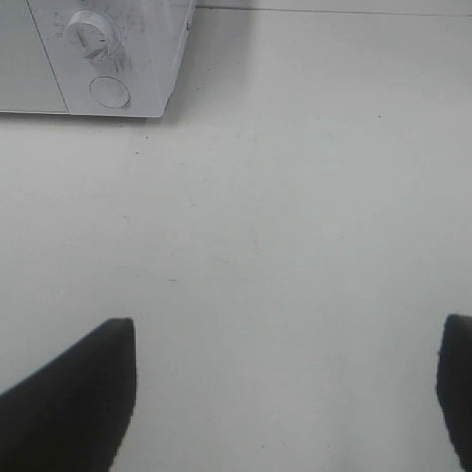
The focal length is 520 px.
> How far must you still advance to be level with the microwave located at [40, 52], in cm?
38.5 cm.
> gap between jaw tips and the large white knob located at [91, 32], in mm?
391 mm.
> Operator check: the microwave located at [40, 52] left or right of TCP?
Left.
